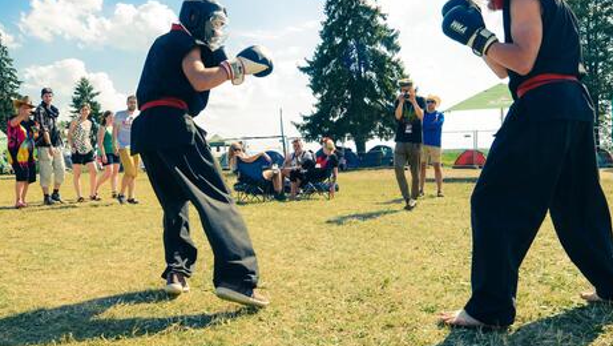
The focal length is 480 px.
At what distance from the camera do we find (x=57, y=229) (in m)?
7.21

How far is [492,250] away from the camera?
8.88 ft

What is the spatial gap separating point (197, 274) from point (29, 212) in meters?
6.41

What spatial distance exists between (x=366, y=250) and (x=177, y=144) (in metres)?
2.67

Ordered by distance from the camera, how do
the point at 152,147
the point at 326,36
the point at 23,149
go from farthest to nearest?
the point at 326,36, the point at 23,149, the point at 152,147

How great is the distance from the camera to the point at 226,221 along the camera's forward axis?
339 centimetres

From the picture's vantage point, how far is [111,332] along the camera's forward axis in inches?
124

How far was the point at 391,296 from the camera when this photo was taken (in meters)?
3.66

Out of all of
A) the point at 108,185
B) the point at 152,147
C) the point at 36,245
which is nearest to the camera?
the point at 152,147

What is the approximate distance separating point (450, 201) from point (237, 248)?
728cm

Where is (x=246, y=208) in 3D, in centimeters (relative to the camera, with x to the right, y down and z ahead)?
(-126, 75, 1021)

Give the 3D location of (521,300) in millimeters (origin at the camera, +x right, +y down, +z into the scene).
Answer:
(1564, 922, 3447)

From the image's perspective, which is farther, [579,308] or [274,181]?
[274,181]

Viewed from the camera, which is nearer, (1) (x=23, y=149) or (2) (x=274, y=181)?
(1) (x=23, y=149)

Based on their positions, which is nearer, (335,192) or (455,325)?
(455,325)

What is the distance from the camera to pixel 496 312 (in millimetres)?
2782

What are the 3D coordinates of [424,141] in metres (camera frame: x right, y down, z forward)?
(2.43, -0.63, 9.81)

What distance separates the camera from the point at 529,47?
2.69 meters

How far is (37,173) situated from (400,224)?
880cm

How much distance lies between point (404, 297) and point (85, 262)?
11.2ft

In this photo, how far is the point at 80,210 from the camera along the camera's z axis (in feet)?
30.8

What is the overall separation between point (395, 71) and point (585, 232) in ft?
114

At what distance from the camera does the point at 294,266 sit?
4738 millimetres
